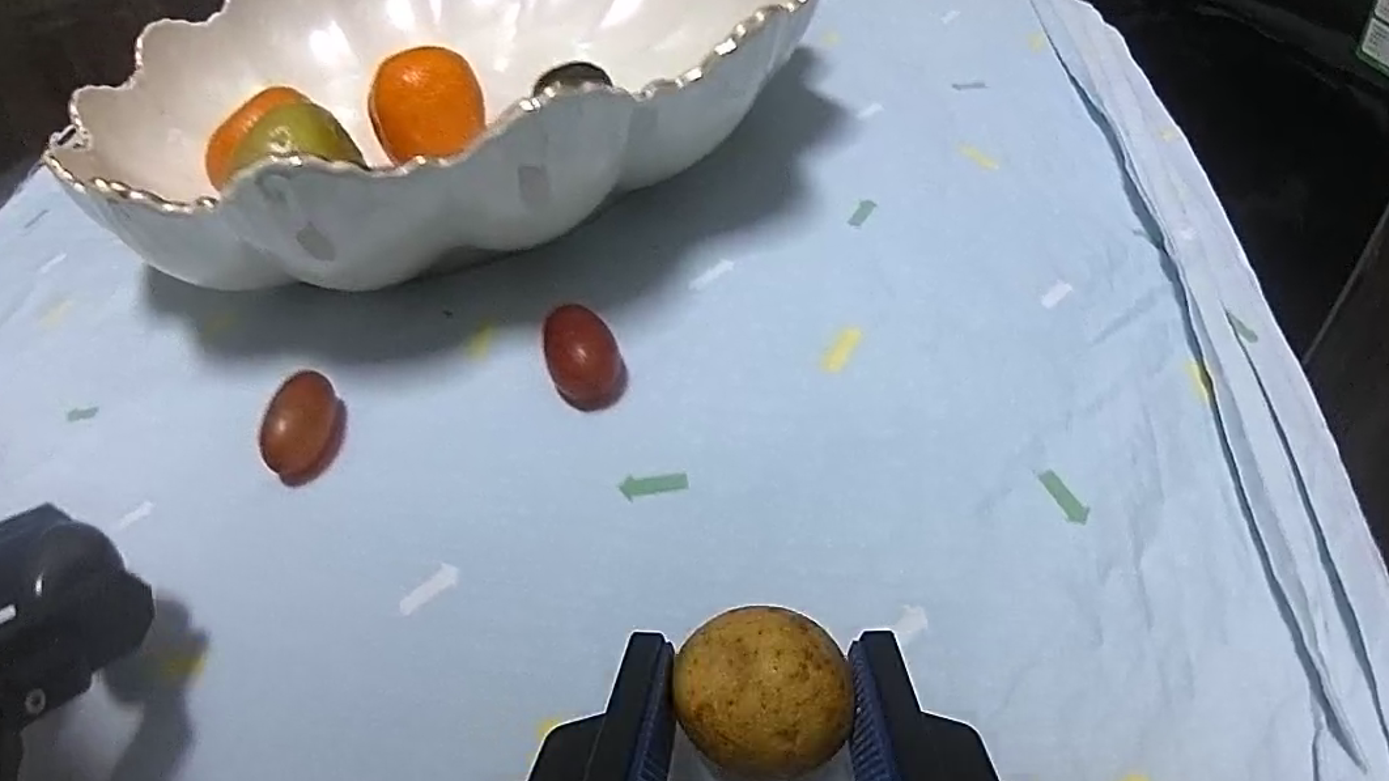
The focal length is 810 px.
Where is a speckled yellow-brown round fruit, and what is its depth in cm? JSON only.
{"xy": [759, 673], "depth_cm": 10.4}
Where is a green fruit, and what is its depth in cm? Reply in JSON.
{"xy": [293, 130], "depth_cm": 19.5}
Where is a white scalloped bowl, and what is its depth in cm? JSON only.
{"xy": [685, 0], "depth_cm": 29.6}
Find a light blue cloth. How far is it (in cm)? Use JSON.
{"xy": [955, 277], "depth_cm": 21.8}
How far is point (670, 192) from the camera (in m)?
0.25
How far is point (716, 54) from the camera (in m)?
0.18
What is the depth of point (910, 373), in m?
0.20
